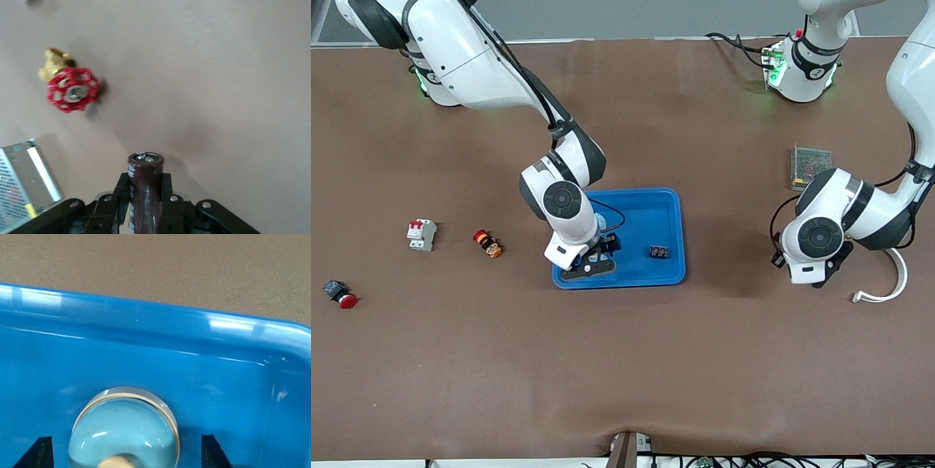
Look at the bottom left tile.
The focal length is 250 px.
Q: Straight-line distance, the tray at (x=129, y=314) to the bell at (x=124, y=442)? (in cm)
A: roughly 6.2 centimeters
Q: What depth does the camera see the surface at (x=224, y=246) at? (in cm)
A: roughly 14.3 centimeters
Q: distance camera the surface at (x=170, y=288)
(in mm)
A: roughly 147 millimeters
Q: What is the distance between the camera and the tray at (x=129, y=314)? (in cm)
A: roughly 11.8 centimeters
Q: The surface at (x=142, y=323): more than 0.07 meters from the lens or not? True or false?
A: true
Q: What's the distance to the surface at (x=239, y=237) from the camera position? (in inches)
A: roughly 5.6 inches
